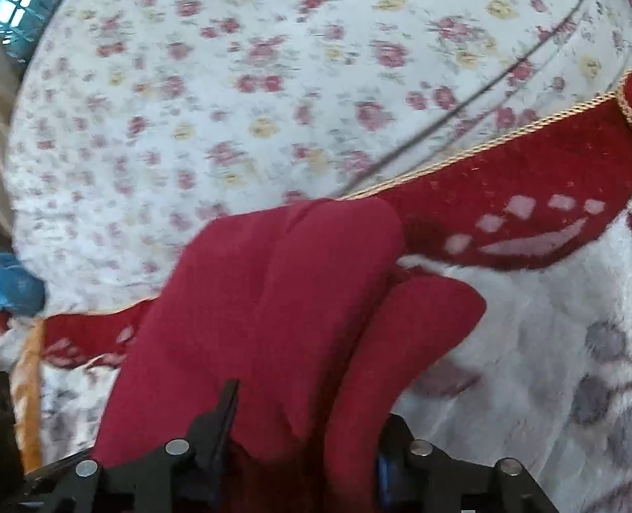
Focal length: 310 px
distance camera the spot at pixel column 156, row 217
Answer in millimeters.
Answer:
380 millimeters.
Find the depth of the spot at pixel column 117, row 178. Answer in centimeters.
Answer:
38.3 centimeters.
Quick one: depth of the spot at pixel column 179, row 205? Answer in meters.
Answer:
0.360 meters.
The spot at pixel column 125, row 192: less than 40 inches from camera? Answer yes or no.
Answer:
Yes.
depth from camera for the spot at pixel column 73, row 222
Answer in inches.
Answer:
19.2 inches.
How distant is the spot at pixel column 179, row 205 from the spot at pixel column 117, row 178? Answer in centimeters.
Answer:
13.4 centimeters.
